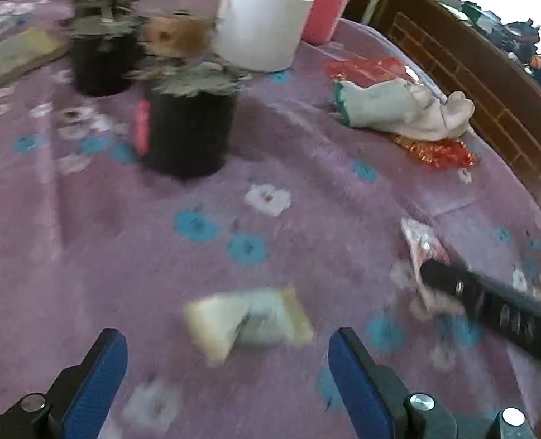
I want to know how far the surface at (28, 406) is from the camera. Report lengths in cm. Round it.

About 6 cm.

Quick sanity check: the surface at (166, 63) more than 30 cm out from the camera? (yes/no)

No.

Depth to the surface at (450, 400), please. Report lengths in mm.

About 166 mm.

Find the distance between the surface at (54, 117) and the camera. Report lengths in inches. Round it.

About 8 in.

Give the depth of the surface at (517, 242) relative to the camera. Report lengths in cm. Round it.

About 28 cm.

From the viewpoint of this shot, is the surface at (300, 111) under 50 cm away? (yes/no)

Yes.

